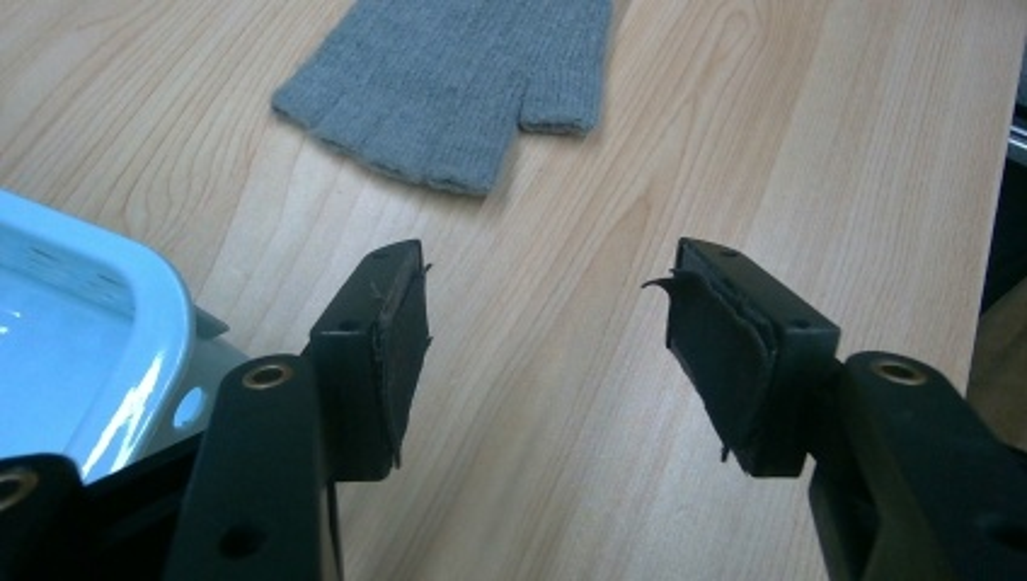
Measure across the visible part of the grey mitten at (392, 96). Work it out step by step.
True span ≈ 12.3 cm
Edge pixels: (274, 96), (599, 96)
Span in pixels = 599 - 274 = 325 px
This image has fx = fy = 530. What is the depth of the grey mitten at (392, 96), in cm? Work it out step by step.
Distance from the camera = focal length · true span / span in pixels = 530 · 12.3 / 325 = 20.1 cm
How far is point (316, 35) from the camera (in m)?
0.21
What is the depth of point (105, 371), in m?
0.16
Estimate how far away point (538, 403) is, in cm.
16.6
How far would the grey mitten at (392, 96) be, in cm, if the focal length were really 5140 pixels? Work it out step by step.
Distance from the camera = focal length · true span / span in pixels = 5140 · 12.3 / 325 = 194.5 cm
